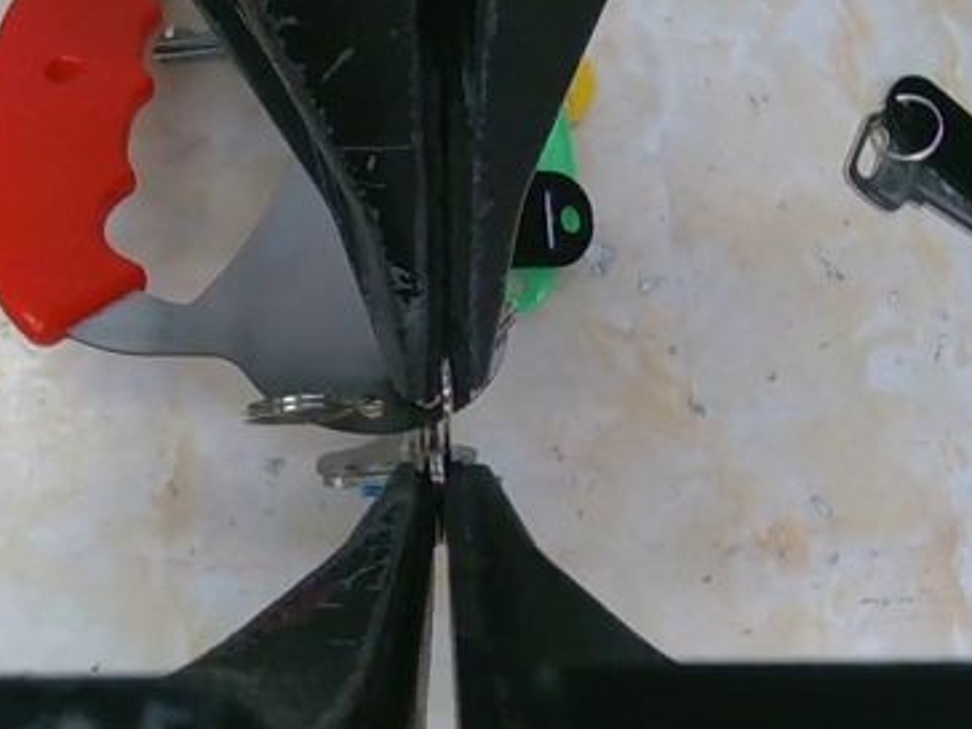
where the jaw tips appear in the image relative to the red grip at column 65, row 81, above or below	below
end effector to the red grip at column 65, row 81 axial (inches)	3
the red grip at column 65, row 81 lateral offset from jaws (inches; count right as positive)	-3
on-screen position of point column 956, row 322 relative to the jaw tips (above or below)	above
